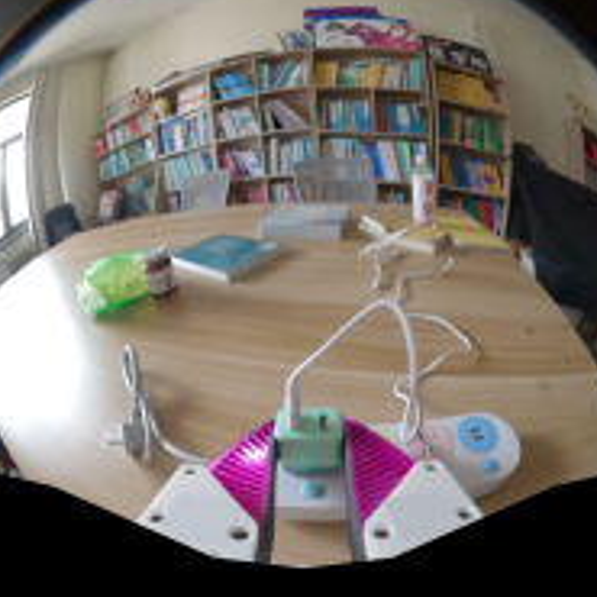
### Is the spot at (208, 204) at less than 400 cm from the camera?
yep

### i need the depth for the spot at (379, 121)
164.2 cm

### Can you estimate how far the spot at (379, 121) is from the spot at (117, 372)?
206.2 cm

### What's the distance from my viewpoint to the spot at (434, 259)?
55.2 cm

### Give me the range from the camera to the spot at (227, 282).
52.1 cm

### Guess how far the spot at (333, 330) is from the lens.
37.1 cm

